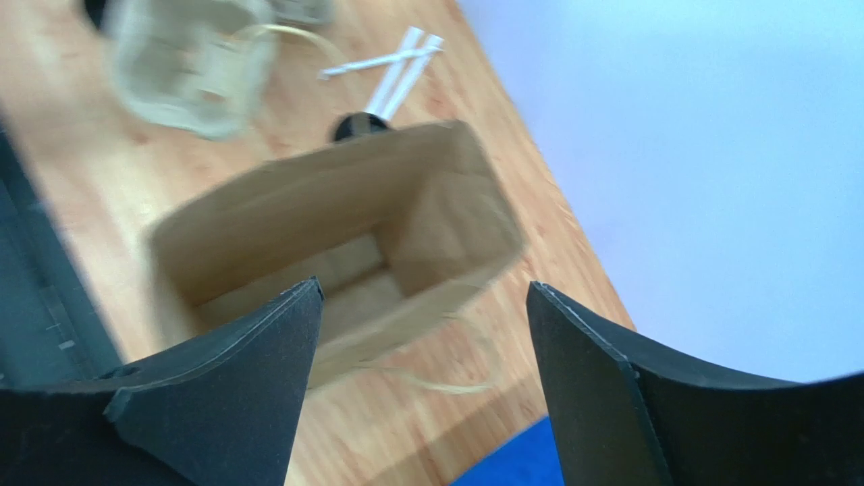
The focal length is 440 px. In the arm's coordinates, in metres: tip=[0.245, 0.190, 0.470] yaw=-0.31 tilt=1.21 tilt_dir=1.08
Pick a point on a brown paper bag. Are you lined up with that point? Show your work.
Brown paper bag: pixel (394, 196)
Where the gripper would land if lowered straight down: (281, 349)
Error right in the image ~ 0.092 m
Error up in the image ~ 0.163 m
Image right, in the arm's axes = (cos(yaw), sin(yaw)) = (cos(-0.31), sin(-0.31)) = (0.952, -0.305)
Image up, in the arm's axes = (-sin(yaw), cos(yaw)) = (0.305, 0.952)
Move = error right * image right + error up * image up = 0.092 * (0.952, -0.305) + 0.163 * (0.305, 0.952) = (0.137, 0.127) m
Goal = tip + move = (0.245, 0.190) + (0.137, 0.127) = (0.382, 0.317) m
Length of the move = sqrt(0.137**2 + 0.127**2) = 0.187 m
Lined up (within 0.02 m)? 0.187 >= 0.02, so no
